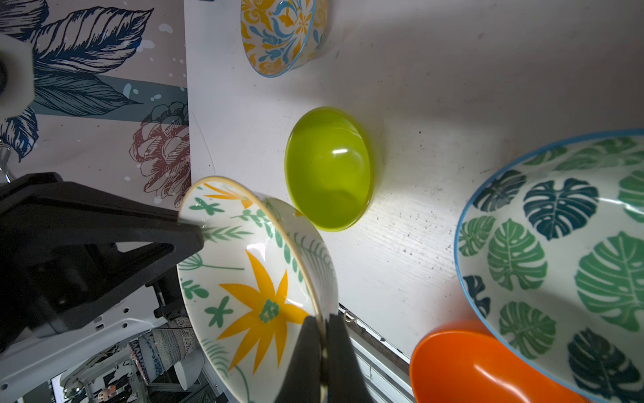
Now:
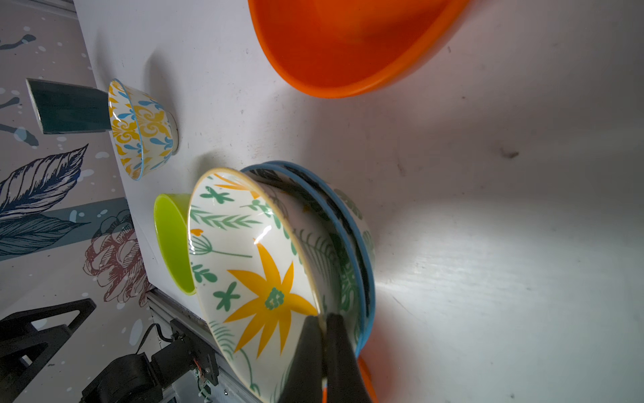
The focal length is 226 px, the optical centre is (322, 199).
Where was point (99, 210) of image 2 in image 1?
[153, 93]
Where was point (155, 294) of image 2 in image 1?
hidden
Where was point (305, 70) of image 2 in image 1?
out of view
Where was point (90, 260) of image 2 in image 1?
[137, 145]
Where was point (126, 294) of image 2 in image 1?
[164, 191]
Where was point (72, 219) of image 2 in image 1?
[126, 93]
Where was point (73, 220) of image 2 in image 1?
[127, 95]
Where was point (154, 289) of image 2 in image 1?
hidden
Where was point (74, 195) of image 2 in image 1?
[131, 66]
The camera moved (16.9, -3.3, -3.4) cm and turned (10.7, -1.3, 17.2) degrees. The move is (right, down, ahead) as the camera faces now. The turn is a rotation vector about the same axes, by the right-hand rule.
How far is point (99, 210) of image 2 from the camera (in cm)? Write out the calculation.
In image 1: (153, 93)
Lens distortion: small, but non-square pixels can throw off triangulation
Depth: about 59.5 cm
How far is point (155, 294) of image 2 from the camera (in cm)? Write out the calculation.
In image 1: hidden, so can't triangulate
Depth: about 64.6 cm
